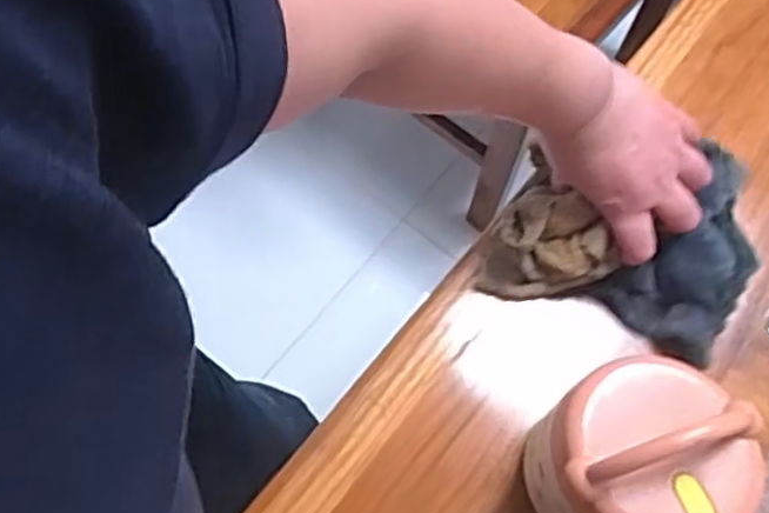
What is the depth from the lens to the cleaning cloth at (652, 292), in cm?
55.6
